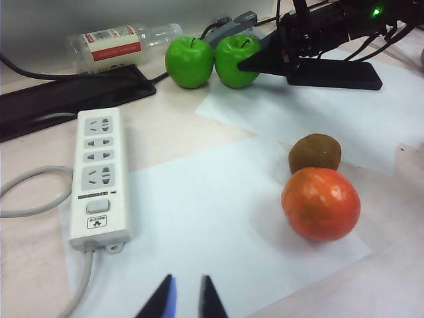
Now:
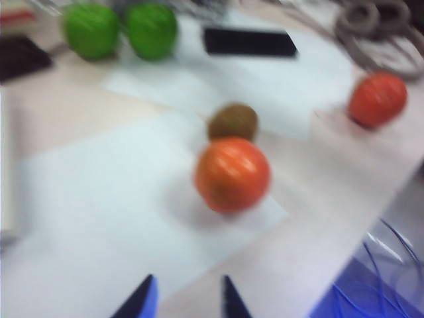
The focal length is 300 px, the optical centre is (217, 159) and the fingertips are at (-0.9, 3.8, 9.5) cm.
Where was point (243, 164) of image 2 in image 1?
[334, 192]
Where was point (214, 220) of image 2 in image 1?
[300, 245]
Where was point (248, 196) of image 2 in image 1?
[337, 225]
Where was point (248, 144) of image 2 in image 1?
[337, 174]
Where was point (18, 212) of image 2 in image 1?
[129, 216]
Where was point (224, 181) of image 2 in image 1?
[316, 207]
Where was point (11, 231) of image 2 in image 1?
[127, 231]
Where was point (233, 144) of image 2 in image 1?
[322, 173]
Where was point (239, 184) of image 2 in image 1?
[330, 212]
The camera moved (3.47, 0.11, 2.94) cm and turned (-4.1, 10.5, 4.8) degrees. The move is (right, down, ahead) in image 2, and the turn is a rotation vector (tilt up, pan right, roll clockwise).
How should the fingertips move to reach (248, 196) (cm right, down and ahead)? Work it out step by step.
Same point in image 1: (337, 225)
Lens distortion: small
Without the rotation = (337, 225) rotated by (4.1, -10.5, -4.8) degrees = (280, 192)
Shift in x = 280 - 248 = 32 px
Pixels from centre = 280 - 217 = 63 px
Depth = (focal length * move right - pixels from centre * move ahead) / shift = (300 * 3.47 - 63 * 2.94) / 32 = (1041 - 185.22) / 32 = 855.78 / 32 = 26.7 cm
Right of the camera = (x - centre x) * depth / focal length = (248 - 217) * 26.7 / 300 = 2.8 cm
Down from the camera = (y - centre y) * depth / focal length = (196 - 159) * 26.7 / 300 = 3.3 cm
Offset = (right, down, depth) - fingertips = (2.8, 3.3, 26.7) - (-0.9, 3.8, 9.5) = (3.7, -0.5, 17.2) cm
Between the fingers? no
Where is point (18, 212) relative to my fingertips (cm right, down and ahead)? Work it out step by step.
Same point in image 1: (129, 216)
Lens distortion: small
Without the rotation = (129, 216) rotated by (4.1, -10.5, -4.8) degrees = (71, 207)
Shift in x = 71 - 18 = 53 px
Pixels from centre = 71 - 217 = -146 px
Depth = (focal length * move right - pixels from centre * move ahead) / shift = (300 * 3.47 - (-146) * 2.94) / 53 = (1041 - (-429.24)) / 53 = 1470.24 / 53 = 27.7 cm
Right of the camera = (x - centre x) * depth / focal length = (18 - 217) * 27.7 / 300 = -18.4 cm
Down from the camera = (y - centre y) * depth / focal length = (212 - 159) * 27.7 / 300 = 4.9 cm
Offset = (right, down, depth) - fingertips = (-18.4, 4.9, 27.7) - (-0.9, 3.8, 9.5) = (-17.5, 1.1, 18.2) cm
Between the fingers? no
